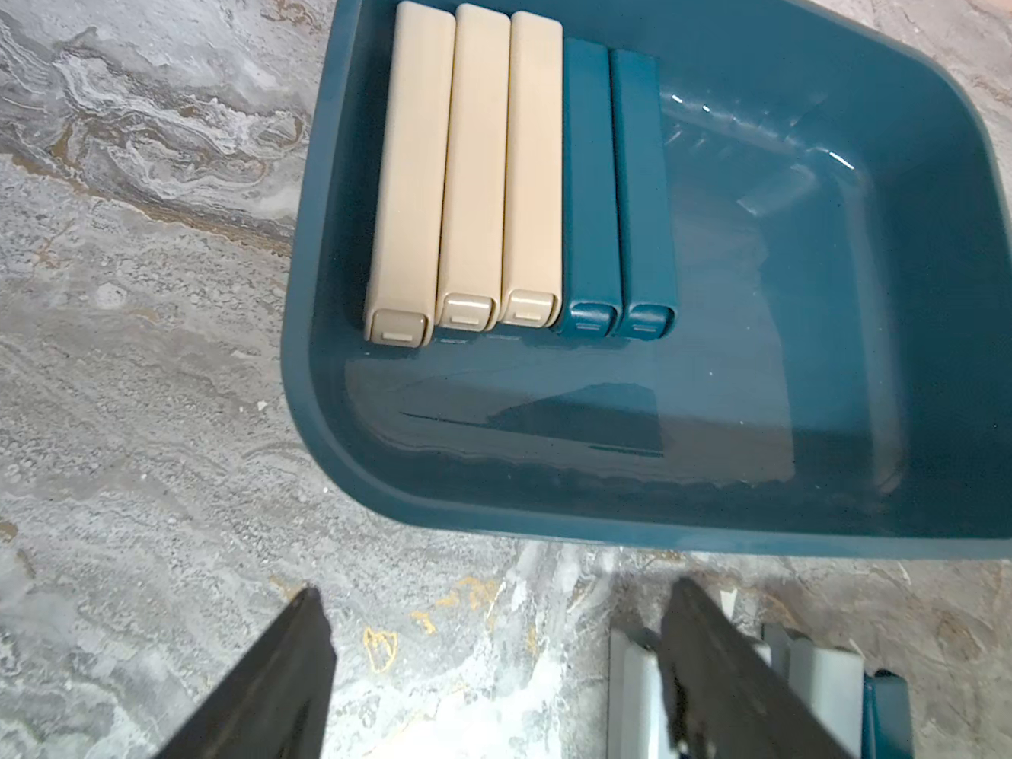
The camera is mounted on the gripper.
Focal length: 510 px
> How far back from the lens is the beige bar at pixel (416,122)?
It's 21.6 centimetres away.
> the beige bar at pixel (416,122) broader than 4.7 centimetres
No
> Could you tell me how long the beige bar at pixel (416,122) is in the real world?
Somewhere around 14.0 centimetres.
